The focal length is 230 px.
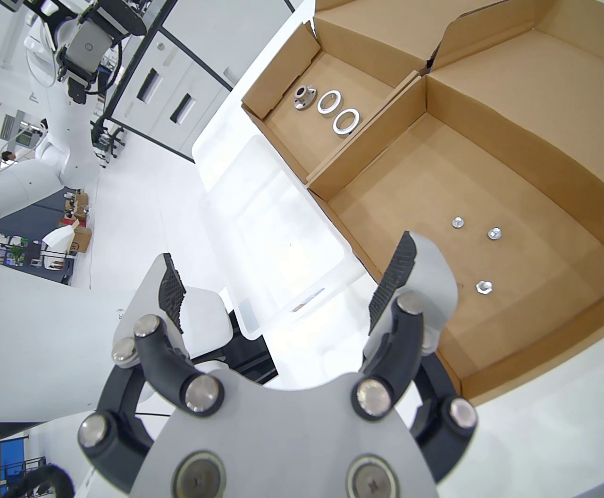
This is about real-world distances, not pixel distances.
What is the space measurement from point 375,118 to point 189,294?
19.58 inches

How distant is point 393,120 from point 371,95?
0.365 feet

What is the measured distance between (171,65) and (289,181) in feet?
2.323

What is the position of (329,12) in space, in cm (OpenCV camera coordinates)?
(7.8, -45.4, 42.3)

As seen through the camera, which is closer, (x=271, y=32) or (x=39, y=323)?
(x=39, y=323)

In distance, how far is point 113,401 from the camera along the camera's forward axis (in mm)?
66

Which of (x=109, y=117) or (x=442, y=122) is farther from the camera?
(x=109, y=117)

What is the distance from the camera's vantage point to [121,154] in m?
3.920

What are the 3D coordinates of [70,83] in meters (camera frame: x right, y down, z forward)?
(-0.284, -0.203, 0.270)

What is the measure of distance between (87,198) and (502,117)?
5663 mm

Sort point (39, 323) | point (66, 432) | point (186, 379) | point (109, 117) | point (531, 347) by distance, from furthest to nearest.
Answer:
point (66, 432), point (109, 117), point (39, 323), point (531, 347), point (186, 379)

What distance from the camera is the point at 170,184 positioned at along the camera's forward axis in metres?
2.476

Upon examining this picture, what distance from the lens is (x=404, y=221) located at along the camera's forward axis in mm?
316

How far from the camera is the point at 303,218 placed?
1.383 ft

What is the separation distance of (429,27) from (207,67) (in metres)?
0.799

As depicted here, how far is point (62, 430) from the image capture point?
2.197 metres

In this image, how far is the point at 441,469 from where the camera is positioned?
0.163 feet

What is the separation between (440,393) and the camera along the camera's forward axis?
67 mm

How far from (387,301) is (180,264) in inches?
85.19

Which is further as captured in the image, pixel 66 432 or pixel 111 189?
pixel 111 189

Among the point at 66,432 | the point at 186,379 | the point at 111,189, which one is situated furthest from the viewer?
the point at 111,189

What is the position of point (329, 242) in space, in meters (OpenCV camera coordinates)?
(0.062, 0.004, 0.379)

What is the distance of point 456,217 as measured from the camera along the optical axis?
0.917 ft
